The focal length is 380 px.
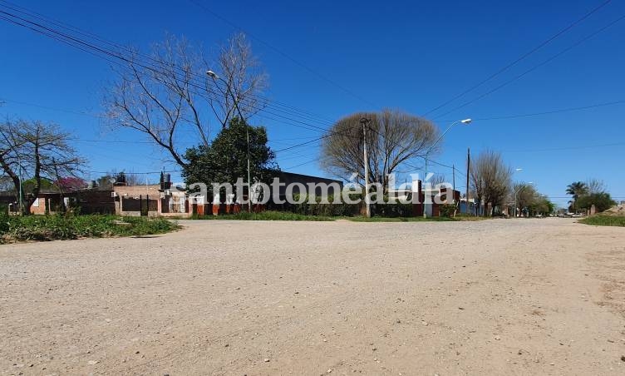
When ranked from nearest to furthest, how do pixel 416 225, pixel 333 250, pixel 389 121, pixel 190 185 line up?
pixel 333 250, pixel 416 225, pixel 190 185, pixel 389 121

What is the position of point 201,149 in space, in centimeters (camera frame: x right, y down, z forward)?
(-979, -341, 3391)

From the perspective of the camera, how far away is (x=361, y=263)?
7.60 m

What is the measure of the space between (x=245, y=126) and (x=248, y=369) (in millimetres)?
30982

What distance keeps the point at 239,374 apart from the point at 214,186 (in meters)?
31.3

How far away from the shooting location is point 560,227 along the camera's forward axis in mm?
21500

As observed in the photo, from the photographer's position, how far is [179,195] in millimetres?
41344

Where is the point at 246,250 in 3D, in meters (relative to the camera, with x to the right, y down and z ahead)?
(-1.61, 1.53, 9.38)

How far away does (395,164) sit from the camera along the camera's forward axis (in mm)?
41406

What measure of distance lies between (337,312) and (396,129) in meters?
37.7

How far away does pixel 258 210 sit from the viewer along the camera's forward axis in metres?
33.9

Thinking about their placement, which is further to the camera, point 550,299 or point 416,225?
point 416,225

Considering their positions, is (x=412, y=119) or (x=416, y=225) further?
(x=412, y=119)

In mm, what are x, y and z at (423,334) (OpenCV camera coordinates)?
(1076, 1422, 3727)

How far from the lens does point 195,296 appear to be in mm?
4879

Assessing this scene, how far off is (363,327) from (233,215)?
90.2 feet

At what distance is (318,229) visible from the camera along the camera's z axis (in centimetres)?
1809

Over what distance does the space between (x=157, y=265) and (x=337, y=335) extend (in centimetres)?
463

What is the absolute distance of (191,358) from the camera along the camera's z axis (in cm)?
309

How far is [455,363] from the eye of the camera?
10.2 ft

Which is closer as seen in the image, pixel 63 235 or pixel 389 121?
pixel 63 235

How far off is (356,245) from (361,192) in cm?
2541

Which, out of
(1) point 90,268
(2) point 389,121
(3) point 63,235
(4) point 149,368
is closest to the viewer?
(4) point 149,368
